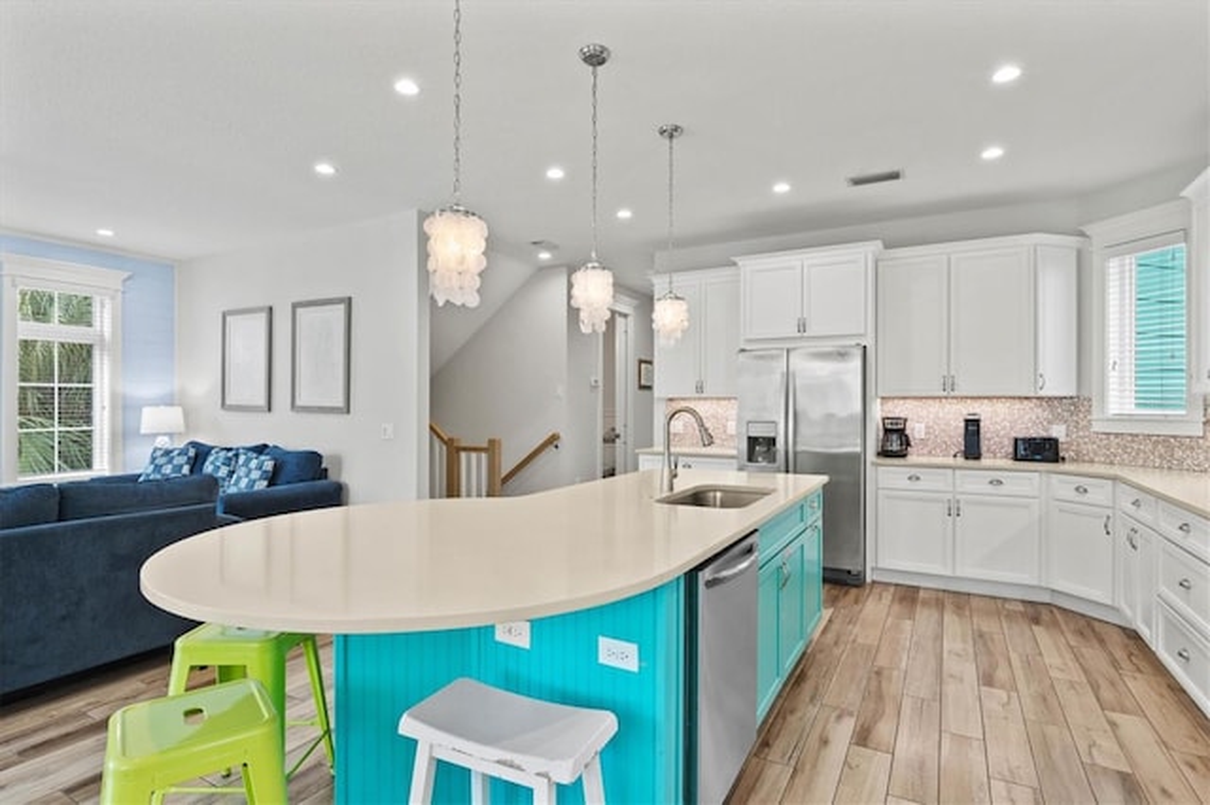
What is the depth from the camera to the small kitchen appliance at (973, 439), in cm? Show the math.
Edges: (971, 413), (971, 460)
Actual span across the view ≈ 34.0 cm
Span in the image = 460 - 413 = 47 px
Focal length ≈ 630 px
Distance = focal length × actual span / span in the image = 630 × 34.0 / 47 = 455.7 cm
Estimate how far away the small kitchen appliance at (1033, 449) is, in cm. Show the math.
Edges: (1012, 450), (1060, 450)
Actual span across the view ≈ 33.0 cm
Span in the image = 1060 - 1012 = 48 px
Distance = focal length × actual span / span in the image = 630 × 33.0 / 48 = 433.1 cm
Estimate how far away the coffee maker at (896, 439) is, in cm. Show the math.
Edges: (894, 416), (894, 457)
Actual span across the view ≈ 31.2 cm
Span in the image = 457 - 416 = 41 px
Distance = focal length × actual span / span in the image = 630 × 31.2 / 41 = 479.4 cm
